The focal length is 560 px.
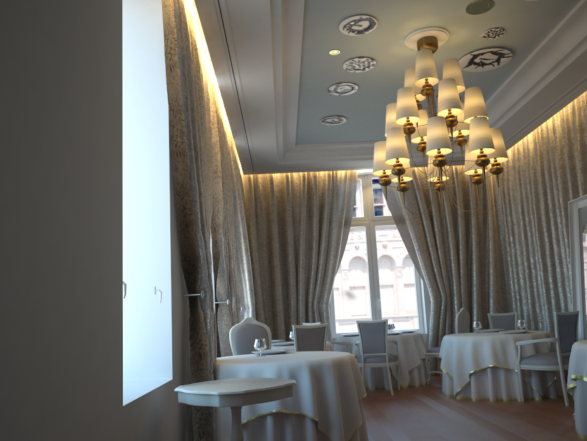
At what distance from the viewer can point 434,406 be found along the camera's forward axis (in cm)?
708

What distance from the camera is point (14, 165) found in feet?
6.29

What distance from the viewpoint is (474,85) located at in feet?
26.2

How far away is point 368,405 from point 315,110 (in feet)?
14.3

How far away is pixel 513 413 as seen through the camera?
6.35 metres

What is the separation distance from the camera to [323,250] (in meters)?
10.9

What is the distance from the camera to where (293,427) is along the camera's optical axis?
182 inches

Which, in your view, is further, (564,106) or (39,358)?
(564,106)

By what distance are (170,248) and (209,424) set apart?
1480mm

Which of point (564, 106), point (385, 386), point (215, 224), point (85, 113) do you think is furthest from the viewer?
point (385, 386)

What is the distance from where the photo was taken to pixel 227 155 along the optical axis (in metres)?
8.26

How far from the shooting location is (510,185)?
34.6 ft

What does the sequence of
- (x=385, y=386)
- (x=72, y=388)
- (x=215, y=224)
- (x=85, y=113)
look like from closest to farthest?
(x=72, y=388) → (x=85, y=113) → (x=215, y=224) → (x=385, y=386)

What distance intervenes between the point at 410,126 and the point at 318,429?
3221mm

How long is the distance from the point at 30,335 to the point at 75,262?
0.51m

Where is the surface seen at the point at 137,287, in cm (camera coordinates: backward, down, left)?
(-449, 53, 125)

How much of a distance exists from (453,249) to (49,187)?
9.68 meters

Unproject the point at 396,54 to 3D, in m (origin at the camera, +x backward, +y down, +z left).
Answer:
(-6.93, -2.03, -1.27)

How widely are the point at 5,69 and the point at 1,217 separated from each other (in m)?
0.50

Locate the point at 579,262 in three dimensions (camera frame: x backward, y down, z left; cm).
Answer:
(-771, 57, -393)

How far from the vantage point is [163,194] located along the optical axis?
182 inches

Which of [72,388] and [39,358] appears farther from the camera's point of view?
[72,388]

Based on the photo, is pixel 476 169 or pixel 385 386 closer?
pixel 476 169
